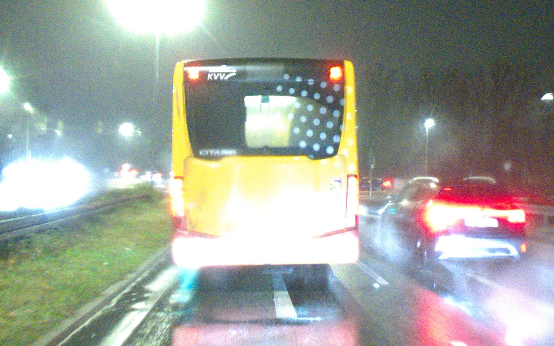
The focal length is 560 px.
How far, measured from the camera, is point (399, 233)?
33.3 feet

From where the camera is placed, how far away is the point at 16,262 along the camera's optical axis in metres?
8.20

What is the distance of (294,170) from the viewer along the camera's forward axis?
23.4 ft

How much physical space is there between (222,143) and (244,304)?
194 centimetres

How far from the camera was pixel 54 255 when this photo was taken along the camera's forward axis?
31.3 ft

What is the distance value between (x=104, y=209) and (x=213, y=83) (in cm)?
918

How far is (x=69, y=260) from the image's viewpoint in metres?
9.02

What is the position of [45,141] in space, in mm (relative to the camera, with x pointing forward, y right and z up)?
(61889, -25642, 3380)

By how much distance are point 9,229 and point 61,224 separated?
2.70 meters

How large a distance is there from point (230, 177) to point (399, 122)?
5028mm

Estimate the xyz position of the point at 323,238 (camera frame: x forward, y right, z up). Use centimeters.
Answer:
(716, 60, -80)

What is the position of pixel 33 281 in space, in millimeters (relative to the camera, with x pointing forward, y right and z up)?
(7237, -3157, -1341)

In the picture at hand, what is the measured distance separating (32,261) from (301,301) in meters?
4.35

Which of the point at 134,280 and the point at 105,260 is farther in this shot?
the point at 105,260

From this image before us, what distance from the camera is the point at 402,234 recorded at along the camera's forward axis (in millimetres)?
10460

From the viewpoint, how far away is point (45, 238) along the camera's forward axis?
31.1 feet

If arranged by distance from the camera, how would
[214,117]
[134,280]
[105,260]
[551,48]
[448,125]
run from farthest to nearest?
[551,48], [448,125], [105,260], [134,280], [214,117]

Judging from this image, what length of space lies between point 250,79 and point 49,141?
6038 centimetres

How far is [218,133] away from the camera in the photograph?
7.12 metres

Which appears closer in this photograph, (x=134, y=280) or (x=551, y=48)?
(x=134, y=280)

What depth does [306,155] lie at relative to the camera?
7.18 meters

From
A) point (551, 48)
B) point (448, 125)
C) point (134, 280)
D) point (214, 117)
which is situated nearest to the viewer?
point (214, 117)

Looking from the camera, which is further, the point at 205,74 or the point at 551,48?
the point at 551,48
